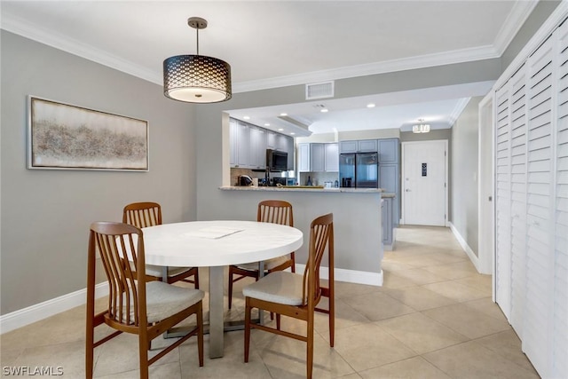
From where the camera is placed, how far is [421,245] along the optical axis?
5.10m

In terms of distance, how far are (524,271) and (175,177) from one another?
139 inches

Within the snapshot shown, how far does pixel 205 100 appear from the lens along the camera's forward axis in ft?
7.50

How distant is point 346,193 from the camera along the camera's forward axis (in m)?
3.29

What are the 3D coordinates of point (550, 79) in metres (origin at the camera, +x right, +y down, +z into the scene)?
(1.40, -0.58, 1.55)

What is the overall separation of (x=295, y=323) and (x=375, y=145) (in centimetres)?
555

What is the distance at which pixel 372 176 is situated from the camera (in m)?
6.73

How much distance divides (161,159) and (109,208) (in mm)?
837

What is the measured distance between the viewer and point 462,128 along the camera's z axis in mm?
5160

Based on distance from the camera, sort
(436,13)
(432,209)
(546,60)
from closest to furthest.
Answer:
(546,60)
(436,13)
(432,209)

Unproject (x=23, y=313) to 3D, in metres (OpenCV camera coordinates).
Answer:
(-2.04, 0.97, 2.31)

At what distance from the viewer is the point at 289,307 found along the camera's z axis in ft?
5.53

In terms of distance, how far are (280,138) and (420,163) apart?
3608mm

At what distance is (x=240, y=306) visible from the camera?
2643 mm

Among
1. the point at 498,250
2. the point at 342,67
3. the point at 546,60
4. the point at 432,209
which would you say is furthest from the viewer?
the point at 432,209

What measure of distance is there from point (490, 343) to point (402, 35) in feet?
8.06

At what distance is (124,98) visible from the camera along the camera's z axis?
10.1 feet

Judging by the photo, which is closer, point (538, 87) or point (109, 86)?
point (538, 87)

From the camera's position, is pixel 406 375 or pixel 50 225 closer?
pixel 406 375

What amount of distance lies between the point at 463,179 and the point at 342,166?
105 inches

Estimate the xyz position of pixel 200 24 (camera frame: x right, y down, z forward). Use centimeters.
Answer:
(-65, -128, 229)

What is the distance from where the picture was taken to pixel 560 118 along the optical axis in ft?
4.77

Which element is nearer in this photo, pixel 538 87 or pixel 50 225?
pixel 538 87
